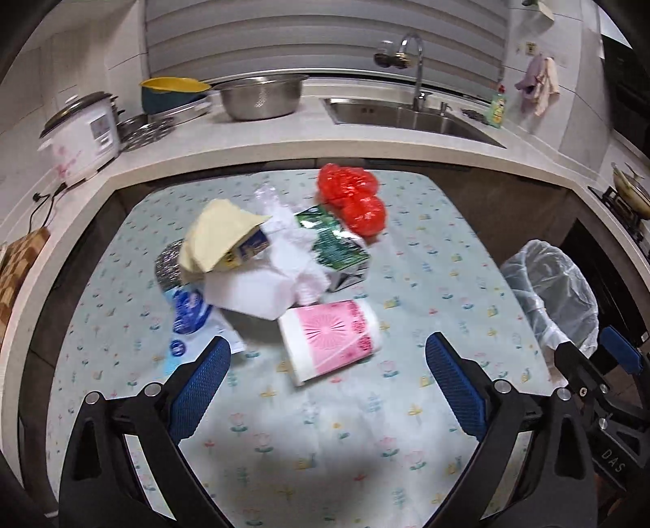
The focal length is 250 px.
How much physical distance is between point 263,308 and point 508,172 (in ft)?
2.37

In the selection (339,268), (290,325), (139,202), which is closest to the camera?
(290,325)

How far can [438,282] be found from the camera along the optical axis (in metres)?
0.30

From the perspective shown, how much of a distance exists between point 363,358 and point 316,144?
405 mm

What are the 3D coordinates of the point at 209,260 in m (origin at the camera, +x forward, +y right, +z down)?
(0.157, -0.080, -0.003)

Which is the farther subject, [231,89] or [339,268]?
[231,89]

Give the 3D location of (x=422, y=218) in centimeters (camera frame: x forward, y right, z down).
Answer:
(38.8, 15.8, -7.5)

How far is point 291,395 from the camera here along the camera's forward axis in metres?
0.20

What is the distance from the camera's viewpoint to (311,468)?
15.7 cm

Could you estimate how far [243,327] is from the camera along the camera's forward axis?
0.826 feet

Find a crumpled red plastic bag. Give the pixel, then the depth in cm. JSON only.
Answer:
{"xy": [352, 193], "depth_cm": 34.2}

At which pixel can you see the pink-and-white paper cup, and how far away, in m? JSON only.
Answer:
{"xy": [331, 339], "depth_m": 0.198}

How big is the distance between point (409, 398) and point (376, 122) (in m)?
0.96

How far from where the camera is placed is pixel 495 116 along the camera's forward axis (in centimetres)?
79.1

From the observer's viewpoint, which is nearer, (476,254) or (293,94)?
(476,254)

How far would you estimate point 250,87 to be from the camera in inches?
19.41

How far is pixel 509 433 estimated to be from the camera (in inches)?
1.65

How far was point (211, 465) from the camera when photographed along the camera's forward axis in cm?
15.0

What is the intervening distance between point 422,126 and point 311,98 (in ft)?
1.48
